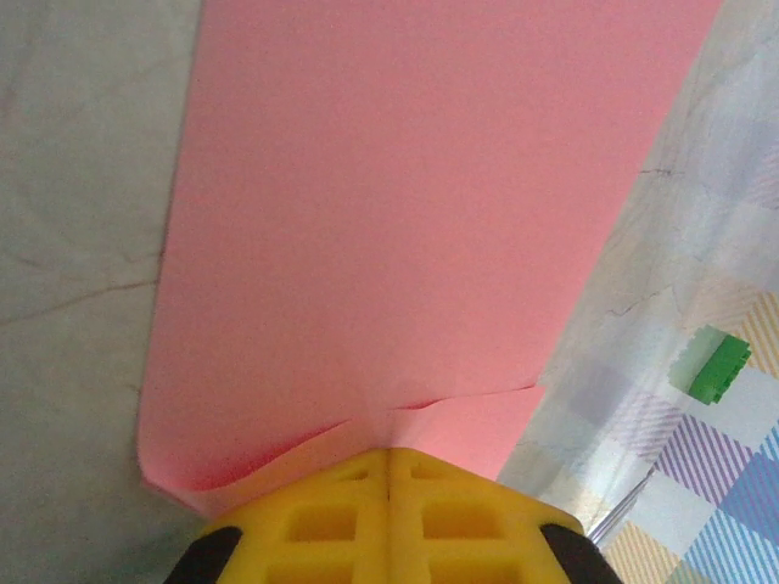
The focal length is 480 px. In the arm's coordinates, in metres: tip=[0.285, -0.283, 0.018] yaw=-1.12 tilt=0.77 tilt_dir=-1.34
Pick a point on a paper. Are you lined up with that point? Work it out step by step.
Paper: at (426, 219)
Spot straight below the gripper: (379, 467)
Error right in the picture ≈ 0.009 m
Error up in the picture ≈ 0.051 m
Picture right, in the arm's axes = (cos(yaw), sin(yaw)) = (cos(-1.12), sin(-1.12)) = (0.436, -0.900)
Picture up, in the arm's axes = (-sin(yaw), cos(yaw)) = (0.900, 0.436)
Move = error right × picture right + error up × picture up = 0.009 × (0.436, -0.900) + 0.051 × (0.900, 0.436) = (0.050, 0.014) m
Target = tip + move = (0.285, -0.283) + (0.050, 0.014) = (0.335, -0.269) m
Length of the move = √(0.050² + 0.014²) = 0.052 m
Lined up (within 0.02 m)? 0.052 ≥ 0.02, so no
